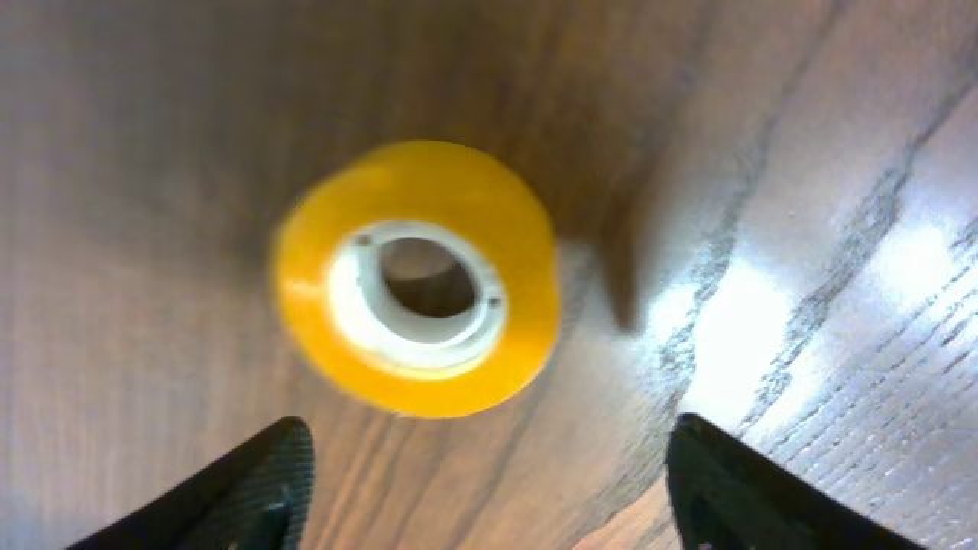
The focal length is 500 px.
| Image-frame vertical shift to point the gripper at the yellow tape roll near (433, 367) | Up. |
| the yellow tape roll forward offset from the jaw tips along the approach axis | 1.4 centimeters. |
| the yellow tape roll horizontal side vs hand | Left. |
